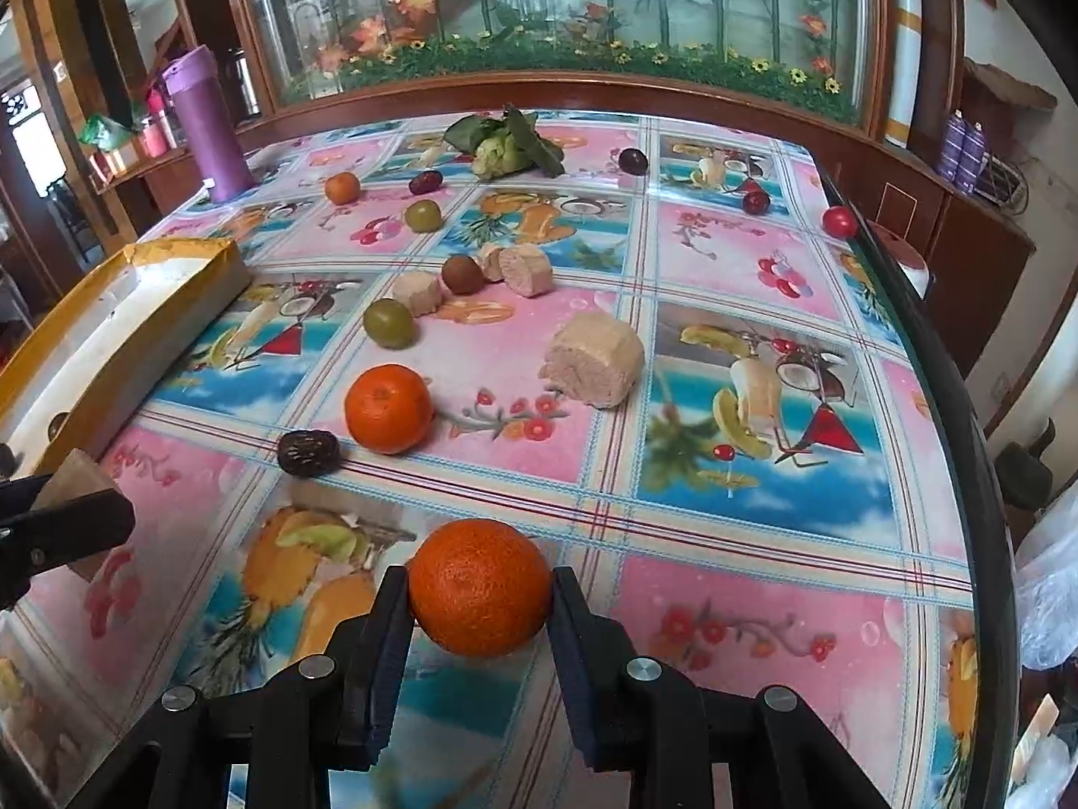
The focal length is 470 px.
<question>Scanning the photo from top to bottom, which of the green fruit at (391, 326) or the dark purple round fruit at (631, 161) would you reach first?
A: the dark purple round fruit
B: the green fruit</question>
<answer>A</answer>
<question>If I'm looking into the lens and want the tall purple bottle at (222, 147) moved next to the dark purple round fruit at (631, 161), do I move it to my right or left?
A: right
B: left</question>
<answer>B</answer>
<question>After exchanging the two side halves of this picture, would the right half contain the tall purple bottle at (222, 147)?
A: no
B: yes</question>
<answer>B</answer>
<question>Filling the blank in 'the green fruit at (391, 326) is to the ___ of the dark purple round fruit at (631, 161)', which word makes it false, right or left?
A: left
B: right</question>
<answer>B</answer>
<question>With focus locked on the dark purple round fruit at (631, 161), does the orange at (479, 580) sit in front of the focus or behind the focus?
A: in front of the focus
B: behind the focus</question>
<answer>A</answer>
